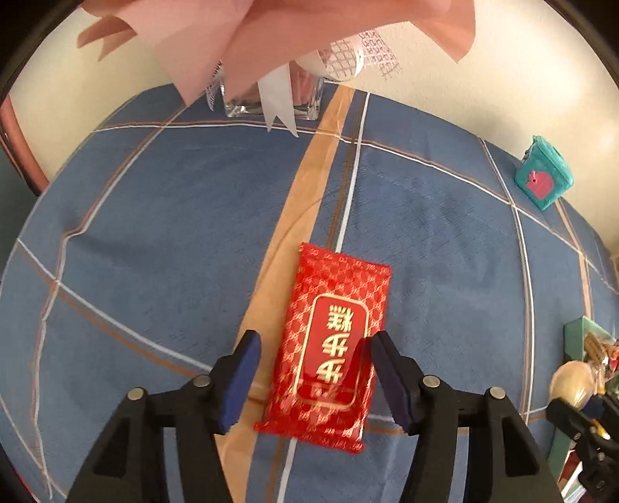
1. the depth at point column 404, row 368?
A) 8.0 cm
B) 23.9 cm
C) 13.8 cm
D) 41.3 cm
A
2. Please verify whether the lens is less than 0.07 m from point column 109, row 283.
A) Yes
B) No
B
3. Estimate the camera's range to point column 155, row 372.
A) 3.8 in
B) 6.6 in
A
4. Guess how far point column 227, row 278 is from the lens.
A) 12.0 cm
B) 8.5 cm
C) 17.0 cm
A
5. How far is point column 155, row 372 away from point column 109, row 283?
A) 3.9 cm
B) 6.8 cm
B
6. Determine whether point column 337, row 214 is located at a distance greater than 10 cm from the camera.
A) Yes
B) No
A
